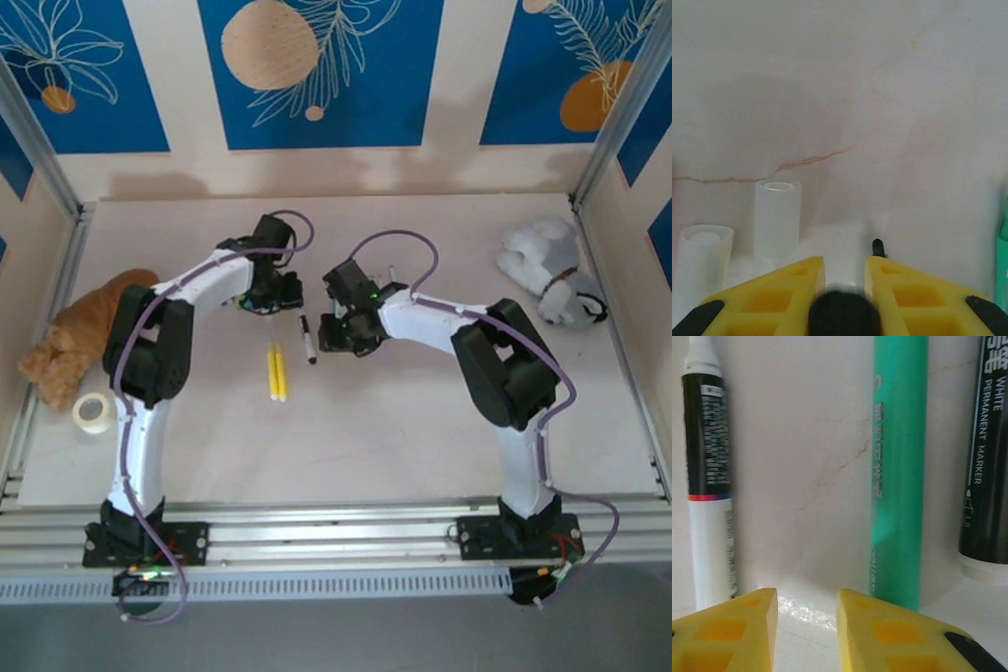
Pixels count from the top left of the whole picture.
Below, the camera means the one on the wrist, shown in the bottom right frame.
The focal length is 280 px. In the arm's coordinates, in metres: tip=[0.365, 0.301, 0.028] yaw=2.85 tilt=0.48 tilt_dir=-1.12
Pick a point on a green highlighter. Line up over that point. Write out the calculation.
Green highlighter: pixel (898, 468)
Going straight down, the gripper lands at: (817, 588)
Error right in the picture ≈ 0.027 m
Error up in the picture ≈ 0.046 m
Picture right, in the arm's axes = (cos(yaw), sin(yaw)) = (cos(2.85), sin(2.85)) = (-0.958, 0.287)
Picture up, in the arm's axes = (-sin(yaw), cos(yaw)) = (-0.287, -0.958)
Move = error right × picture right + error up × picture up = 0.027 × (-0.958, 0.287) + 0.046 × (-0.287, -0.958) = (-0.039, -0.036) m
Goal = tip + move = (0.365, 0.301) + (-0.039, -0.036) = (0.326, 0.265) m
Distance to move = √((-0.039)² + (-0.036)²) = 0.053 m
Lined up before the move (within 0.02 m)? 0.053 ≥ 0.02, so no
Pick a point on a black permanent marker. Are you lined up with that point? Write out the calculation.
Black permanent marker: pixel (995, 453)
Going straight down, the gripper lands at: (817, 588)
Error right in the picture ≈ 0.050 m
Error up in the picture ≈ 0.049 m
Picture right, in the arm's axes = (cos(yaw), sin(yaw)) = (cos(2.85), sin(2.85)) = (-0.958, 0.287)
Picture up, in the arm's axes = (-sin(yaw), cos(yaw)) = (-0.287, -0.958)
Move = error right × picture right + error up × picture up = 0.050 × (-0.958, 0.287) + 0.049 × (-0.287, -0.958) = (-0.062, -0.033) m
Goal = tip + move = (0.365, 0.301) + (-0.062, -0.033) = (0.303, 0.268) m
Distance to move = √((-0.062)² + (-0.033)²) = 0.070 m
Lined up (within 0.02 m)? 0.070 ≥ 0.02, so no
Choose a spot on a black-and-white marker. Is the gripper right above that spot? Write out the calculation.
Black-and-white marker: pixel (709, 474)
Going straight down, the gripper lands at: (817, 588)
Error right in the picture ≈ -0.038 m
Error up in the picture ≈ 0.043 m
Picture right, in the arm's axes = (cos(yaw), sin(yaw)) = (cos(2.85), sin(2.85)) = (-0.958, 0.287)
Picture up, in the arm's axes = (-sin(yaw), cos(yaw)) = (-0.287, -0.958)
Move = error right × picture right + error up × picture up = -0.038 × (-0.958, 0.287) + 0.043 × (-0.287, -0.958) = (0.024, -0.052) m
Goal = tip + move = (0.365, 0.301) + (0.024, -0.052) = (0.389, 0.249) m
Distance to move = √(0.024² + (-0.052)²) = 0.057 m
Lined up (within 0.02 m)? 0.057 ≥ 0.02, so no
